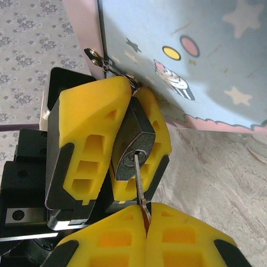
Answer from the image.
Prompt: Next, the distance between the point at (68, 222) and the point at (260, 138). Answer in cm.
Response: 15.6 cm.

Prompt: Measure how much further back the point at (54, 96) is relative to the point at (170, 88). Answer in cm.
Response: 8.5 cm.

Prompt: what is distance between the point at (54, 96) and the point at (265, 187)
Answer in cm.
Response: 18.3 cm.

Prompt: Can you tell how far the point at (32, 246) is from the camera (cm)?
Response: 17.9 cm.

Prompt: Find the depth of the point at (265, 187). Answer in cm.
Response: 16.7 cm.

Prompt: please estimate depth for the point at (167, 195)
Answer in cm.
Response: 40.4 cm.

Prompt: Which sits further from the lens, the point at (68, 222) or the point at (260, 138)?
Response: The point at (260, 138).

